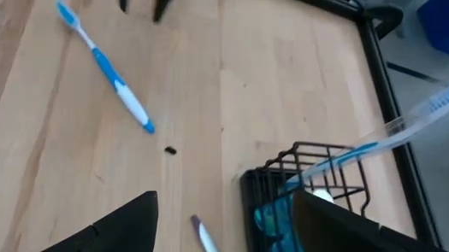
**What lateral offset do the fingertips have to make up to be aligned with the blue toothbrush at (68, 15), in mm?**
left: 158mm

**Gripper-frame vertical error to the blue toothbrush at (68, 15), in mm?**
up: 94mm

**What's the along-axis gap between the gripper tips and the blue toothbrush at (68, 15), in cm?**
25.0cm

